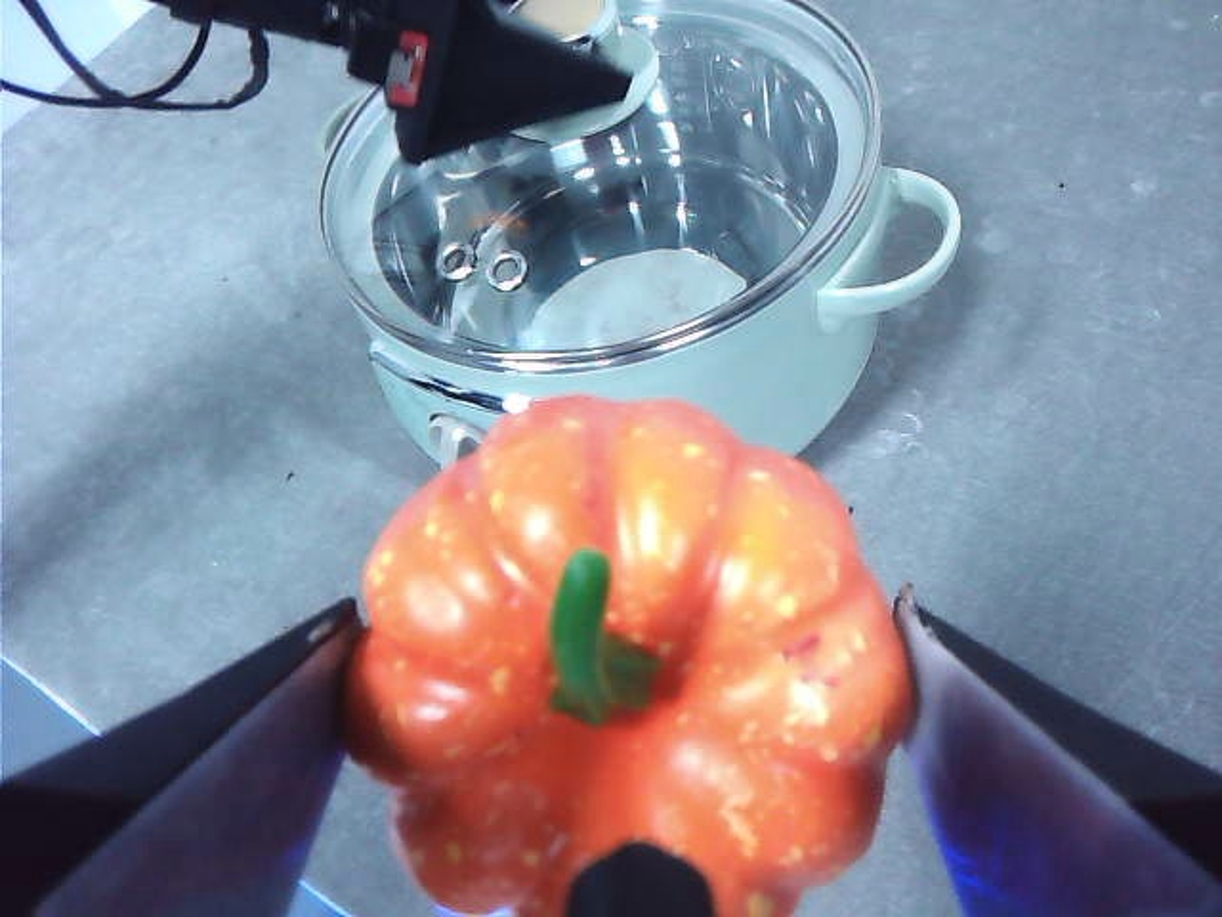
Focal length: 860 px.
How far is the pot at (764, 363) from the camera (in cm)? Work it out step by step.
Actual size ~ 26.9 cm
Opposite edges: (324, 238), (959, 217)
Size in pixels = sqrt((959 - 324)**2 + (238 - 217)**2) = 635 px
Distance = focal length * actual size / size in pixels = 860 * 26.9 / 635 = 36.4 cm
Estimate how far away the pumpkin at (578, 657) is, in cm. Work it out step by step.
Actual size ~ 6.6 cm
Opposite edges: (356, 657), (904, 657)
Size in pixels = 904 - 356 = 548 px
Distance = focal length * actual size / size in pixels = 860 * 6.6 / 548 = 10.4 cm
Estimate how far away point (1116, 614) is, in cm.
36.2
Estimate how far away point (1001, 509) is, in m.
0.396
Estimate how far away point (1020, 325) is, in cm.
44.8
